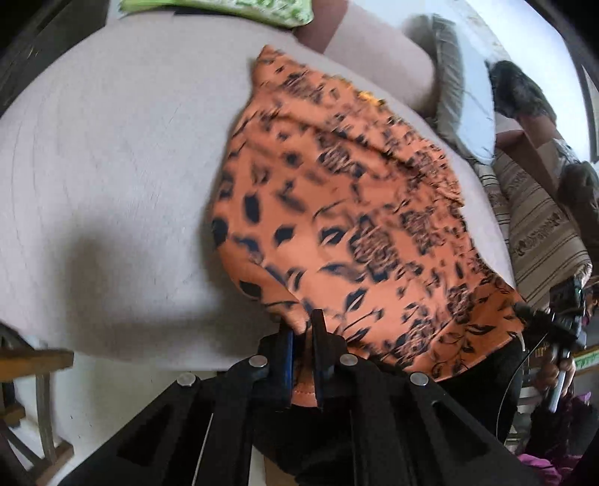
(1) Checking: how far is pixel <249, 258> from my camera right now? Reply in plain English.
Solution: 5.8 in, roughly.
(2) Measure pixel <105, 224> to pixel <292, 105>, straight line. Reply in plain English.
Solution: Looks like 9.2 in.
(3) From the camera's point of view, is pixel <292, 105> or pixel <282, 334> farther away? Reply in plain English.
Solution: That's pixel <292, 105>.
